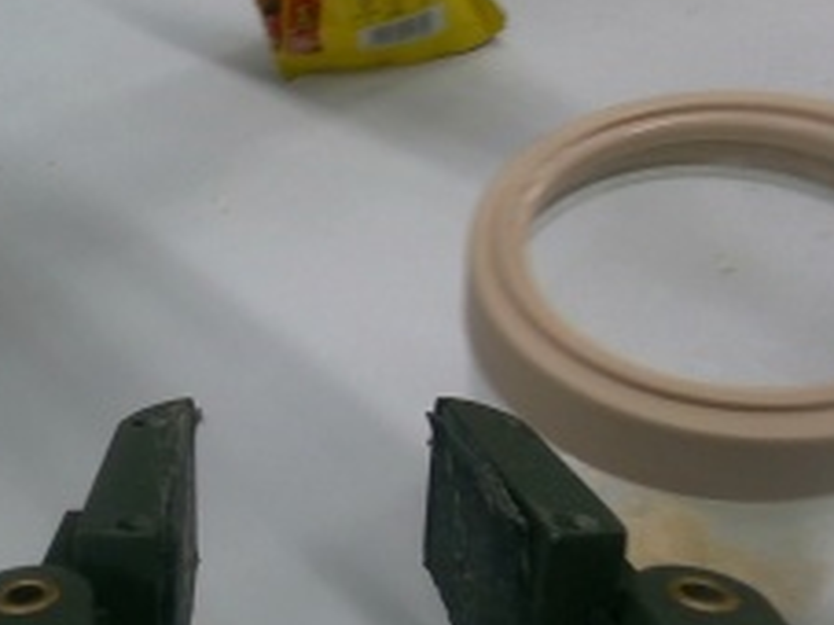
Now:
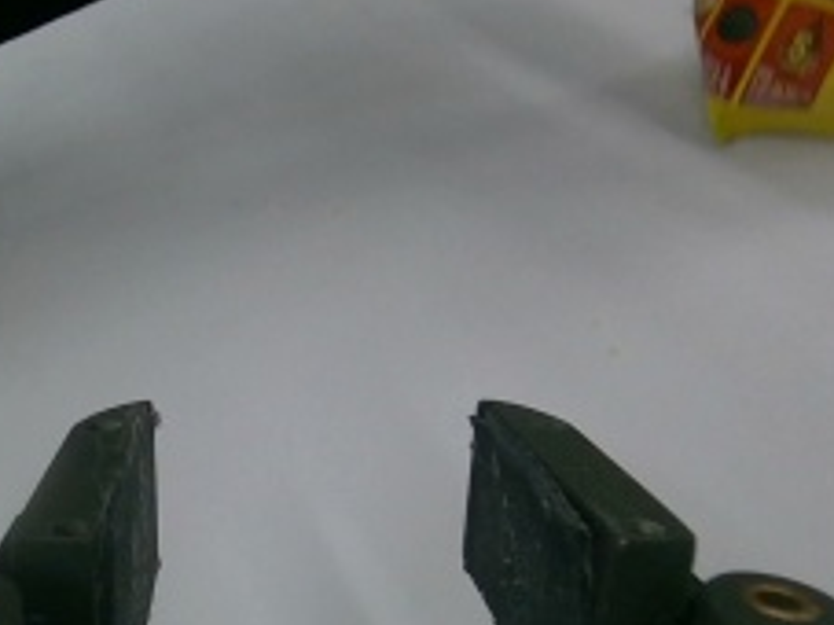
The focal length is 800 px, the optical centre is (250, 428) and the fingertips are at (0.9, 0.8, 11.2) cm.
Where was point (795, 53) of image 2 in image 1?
[301, 17]
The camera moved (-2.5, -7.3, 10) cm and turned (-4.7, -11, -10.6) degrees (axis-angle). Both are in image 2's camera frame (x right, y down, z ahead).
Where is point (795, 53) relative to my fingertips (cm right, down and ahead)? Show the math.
Match in image 1: (301, 17)
Lens distortion: small
Corrected for the turn = (301, 17) rotated by (4.7, 11, 10.6) degrees = (554, -56)
Parallax in x = 554 - 795 = -241 px
Pixels from centre = 554 - 250 = 304 px
Depth = (focal length · move right - pixels from centre · move ahead) / parallax = (800 · (-2.5) - 304 · 10) / (-241) = (-2000 - 3040) / (-241) = -5040 / (-241) = 20.9 cm
Right of the camera ≈ 14.4 cm
Down from the camera ≈ -9.9 cm
From the fingertips = (right, down, depth) - fingertips = (14.4, -9.9, 20.9) - (0.9, 0.8, 11.2) = (13.5, -10.7, 9.7) cm
Would closing now pinch that exact spot? no
